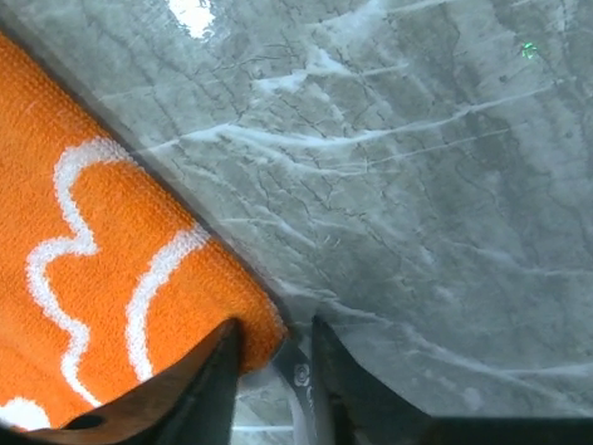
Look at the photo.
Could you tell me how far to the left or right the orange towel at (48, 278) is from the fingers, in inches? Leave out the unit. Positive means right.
-2.8
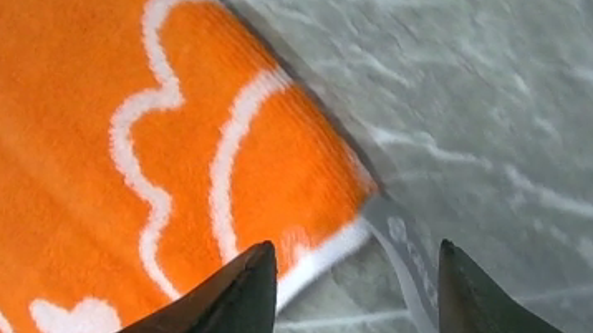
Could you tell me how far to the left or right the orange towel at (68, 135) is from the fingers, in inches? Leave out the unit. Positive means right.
-3.5
